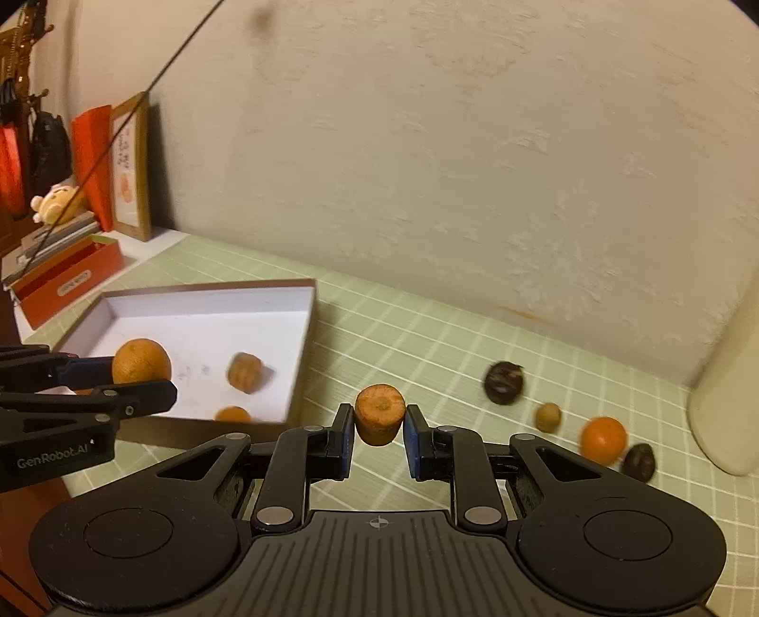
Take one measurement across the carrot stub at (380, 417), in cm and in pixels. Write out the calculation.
Real size ≈ 2.5 cm
Opposite edges: (380, 384), (380, 446)
Apparent size = 446 − 384 = 62 px
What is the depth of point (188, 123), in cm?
54.1
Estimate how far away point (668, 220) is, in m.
0.259
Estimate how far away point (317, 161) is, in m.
0.454
